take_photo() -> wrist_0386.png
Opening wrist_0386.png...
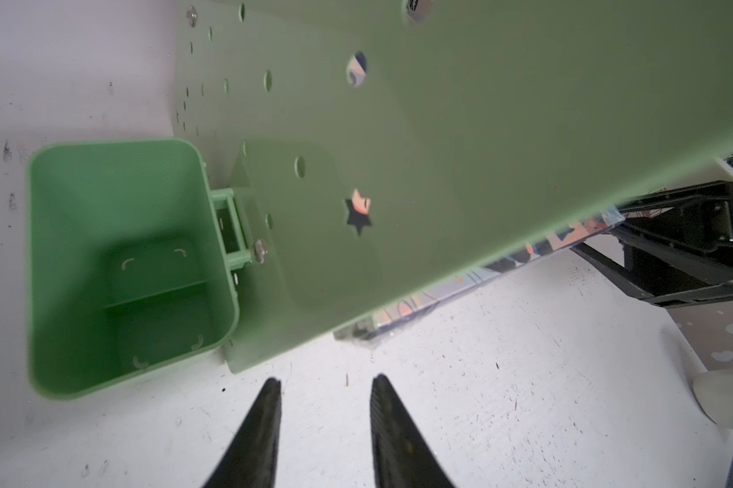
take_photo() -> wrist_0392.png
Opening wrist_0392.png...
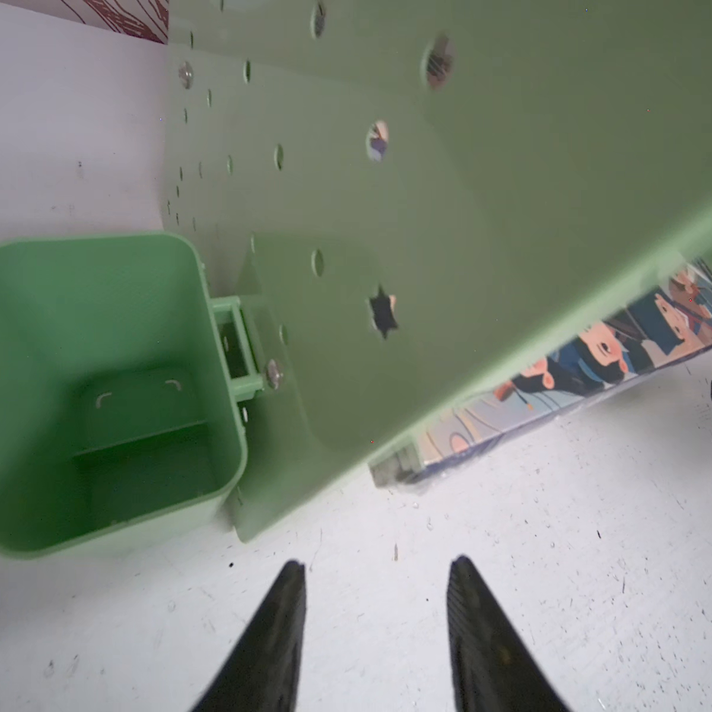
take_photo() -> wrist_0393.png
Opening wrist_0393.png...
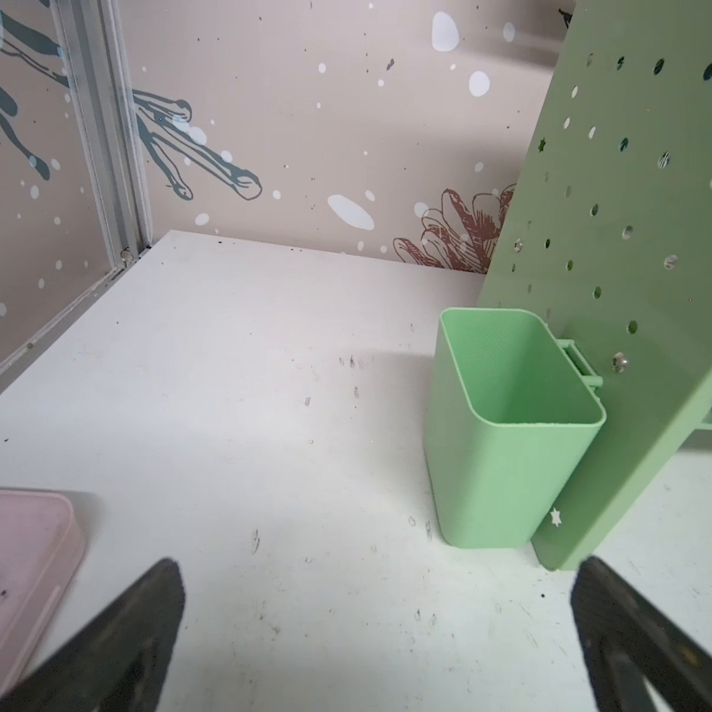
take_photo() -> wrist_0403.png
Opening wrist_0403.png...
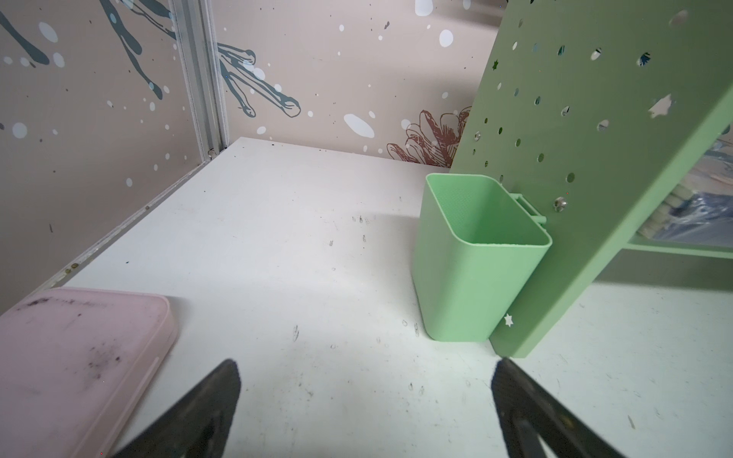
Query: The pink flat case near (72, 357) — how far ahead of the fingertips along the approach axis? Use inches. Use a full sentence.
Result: The pink flat case near (72, 357) lies ahead of the gripper tips, along the gripper axis, by 1.4 in.
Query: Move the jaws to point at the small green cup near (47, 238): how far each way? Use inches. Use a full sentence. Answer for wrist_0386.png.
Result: To center the small green cup near (47, 238) on the tool axis, the gripper moves 4.0 in to the left and 1.3 in up.
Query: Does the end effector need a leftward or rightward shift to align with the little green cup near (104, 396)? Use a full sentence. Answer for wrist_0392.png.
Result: Relative to my fingers, the little green cup near (104, 396) is on my left.
